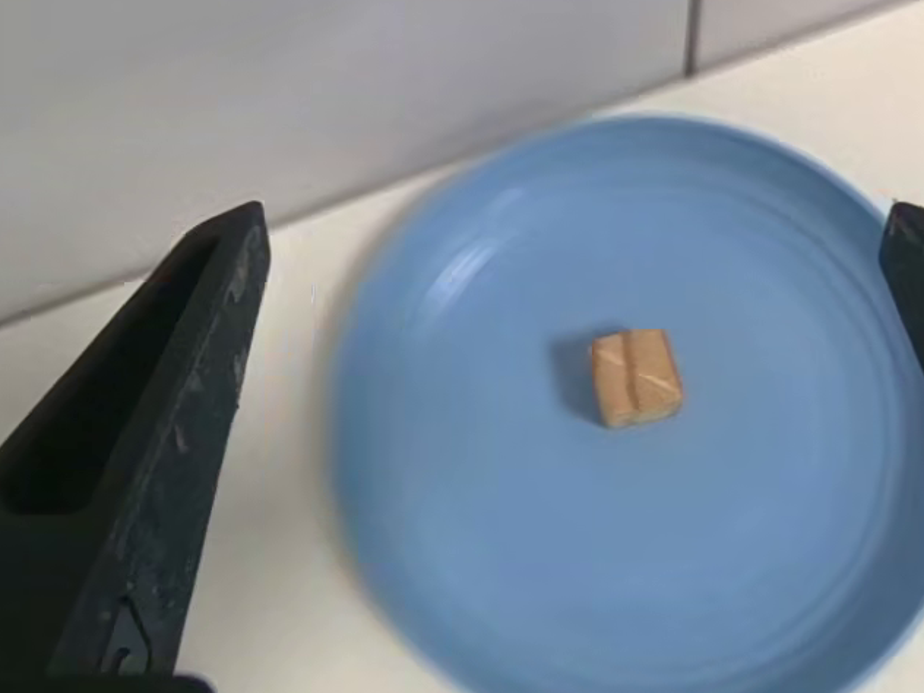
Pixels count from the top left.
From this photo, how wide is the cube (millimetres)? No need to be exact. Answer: Approx. 29 mm.
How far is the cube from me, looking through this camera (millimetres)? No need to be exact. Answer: Approx. 311 mm.
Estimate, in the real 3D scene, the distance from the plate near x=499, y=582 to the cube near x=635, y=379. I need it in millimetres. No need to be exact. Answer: Approx. 80 mm.
